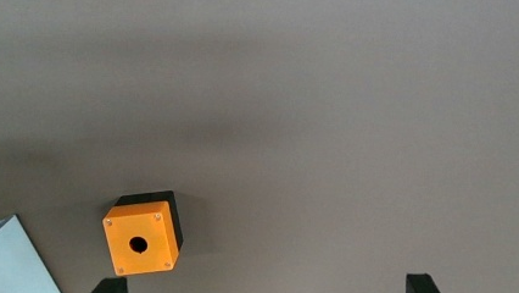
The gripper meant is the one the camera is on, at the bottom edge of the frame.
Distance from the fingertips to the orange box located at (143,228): four hundred forty-four millimetres.
